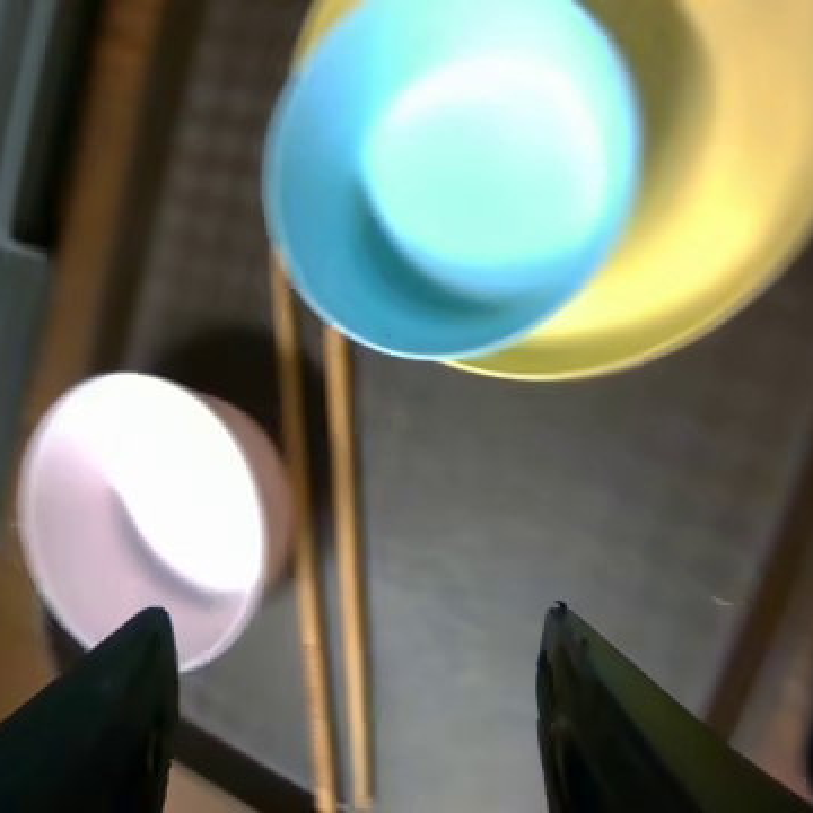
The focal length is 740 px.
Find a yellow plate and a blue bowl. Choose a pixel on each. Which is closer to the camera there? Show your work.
Yellow plate: at (753, 68), depth ≈ 23.1 cm
Blue bowl: at (452, 147), depth ≈ 26.9 cm
Depths: 23.1 < 26.9
Closer: yellow plate
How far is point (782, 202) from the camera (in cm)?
22.7
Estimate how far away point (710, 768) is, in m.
0.06
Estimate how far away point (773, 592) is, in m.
0.24
